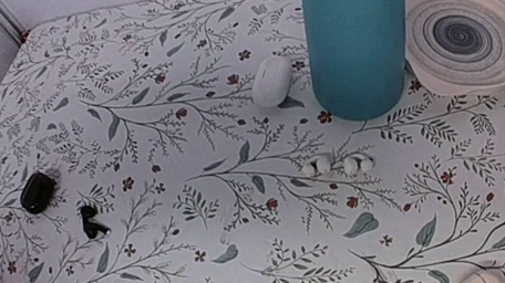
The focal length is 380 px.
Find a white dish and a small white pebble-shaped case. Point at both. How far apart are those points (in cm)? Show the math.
White dish: pixel (470, 41), depth: about 40.7 cm
Small white pebble-shaped case: pixel (272, 80), depth: about 40.8 cm
Difference across the image: about 24.1 cm
Depth difference = 40.8 - 40.7 = 0.1 cm
Straight-line distance = sqrt(difference across the image^2 + depth difference^2) = sqrt(24.1^2 + 0.1^2) = 24.1 cm
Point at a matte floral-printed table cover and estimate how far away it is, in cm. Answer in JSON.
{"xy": [125, 101], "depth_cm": 46.6}
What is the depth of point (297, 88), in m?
0.426
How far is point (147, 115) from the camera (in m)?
0.447
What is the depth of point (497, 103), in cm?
37.4
